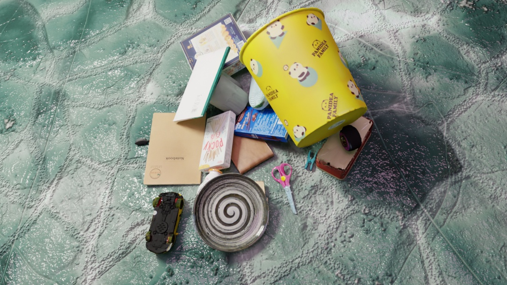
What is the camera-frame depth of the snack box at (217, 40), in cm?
125.8
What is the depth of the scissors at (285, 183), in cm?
105.3
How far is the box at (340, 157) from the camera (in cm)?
107.3
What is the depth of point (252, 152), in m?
1.11
